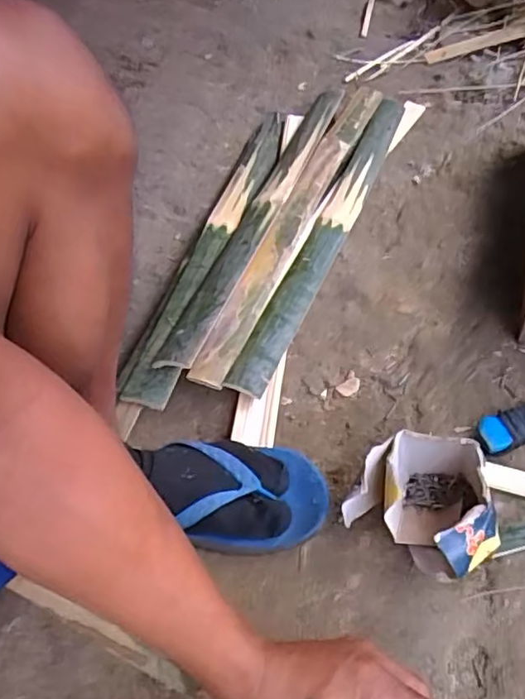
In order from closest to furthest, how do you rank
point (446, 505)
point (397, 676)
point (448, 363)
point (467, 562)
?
point (397, 676), point (467, 562), point (446, 505), point (448, 363)

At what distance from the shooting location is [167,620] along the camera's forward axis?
0.360 meters

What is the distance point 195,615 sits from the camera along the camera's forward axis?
0.368 metres

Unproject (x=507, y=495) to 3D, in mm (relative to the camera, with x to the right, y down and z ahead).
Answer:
(227, 134, 550)

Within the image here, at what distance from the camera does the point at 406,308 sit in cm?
71.9

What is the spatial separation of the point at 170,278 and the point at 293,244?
0.169 meters

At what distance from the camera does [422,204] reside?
2.747 ft

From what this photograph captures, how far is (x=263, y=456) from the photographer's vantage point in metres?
0.614

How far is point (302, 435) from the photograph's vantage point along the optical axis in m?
0.646

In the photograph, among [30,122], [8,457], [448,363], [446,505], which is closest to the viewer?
[30,122]

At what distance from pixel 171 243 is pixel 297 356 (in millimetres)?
281

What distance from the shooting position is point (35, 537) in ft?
1.058

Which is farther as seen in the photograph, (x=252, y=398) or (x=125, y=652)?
(x=252, y=398)

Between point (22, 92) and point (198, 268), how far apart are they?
0.496 m

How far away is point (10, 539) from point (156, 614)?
92 millimetres

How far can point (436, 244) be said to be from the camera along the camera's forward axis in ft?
2.579

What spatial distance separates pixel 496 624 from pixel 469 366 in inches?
10.33

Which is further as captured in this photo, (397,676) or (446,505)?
(446,505)

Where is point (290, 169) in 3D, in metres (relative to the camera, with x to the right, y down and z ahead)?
(0.040, -0.257, 0.847)

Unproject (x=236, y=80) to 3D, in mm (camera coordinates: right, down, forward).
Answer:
(-50, -520, 1144)

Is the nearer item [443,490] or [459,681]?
[459,681]

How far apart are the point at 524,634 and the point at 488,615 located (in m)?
0.030

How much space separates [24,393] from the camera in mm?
302
